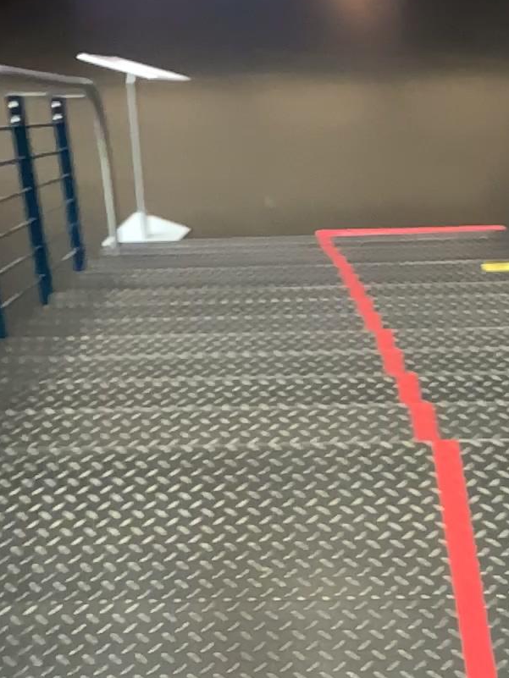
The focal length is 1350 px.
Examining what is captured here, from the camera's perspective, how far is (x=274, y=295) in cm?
462

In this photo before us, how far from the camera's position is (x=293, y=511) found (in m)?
2.57

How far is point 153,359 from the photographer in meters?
3.73

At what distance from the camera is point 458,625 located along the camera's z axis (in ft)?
6.84

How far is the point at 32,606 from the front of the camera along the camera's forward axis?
238 cm

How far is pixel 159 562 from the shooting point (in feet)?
8.07

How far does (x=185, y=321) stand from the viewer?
13.9 ft

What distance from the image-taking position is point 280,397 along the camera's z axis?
3.27 metres

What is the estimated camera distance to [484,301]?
4.50 m
